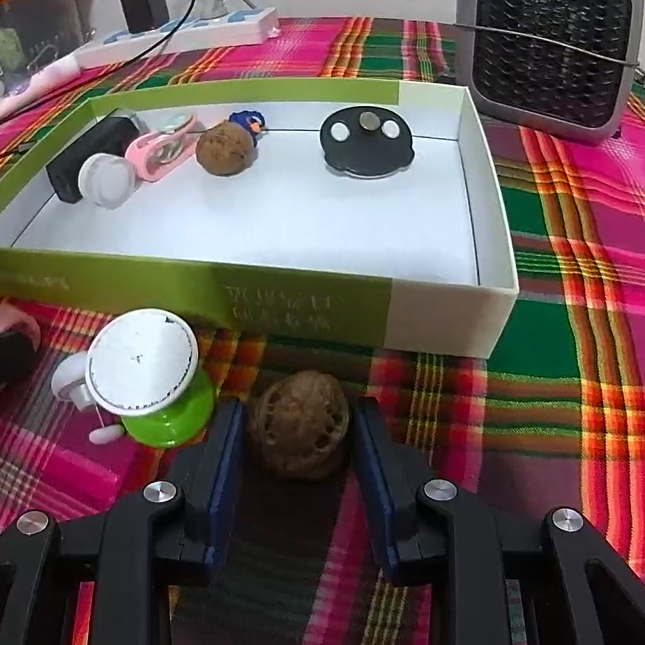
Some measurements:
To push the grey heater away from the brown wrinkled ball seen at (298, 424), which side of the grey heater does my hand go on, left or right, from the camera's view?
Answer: left
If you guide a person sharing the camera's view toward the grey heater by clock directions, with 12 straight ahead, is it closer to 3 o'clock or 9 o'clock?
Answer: 3 o'clock
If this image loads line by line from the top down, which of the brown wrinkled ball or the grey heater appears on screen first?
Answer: the grey heater
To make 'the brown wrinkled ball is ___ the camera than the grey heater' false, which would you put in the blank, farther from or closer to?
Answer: farther from
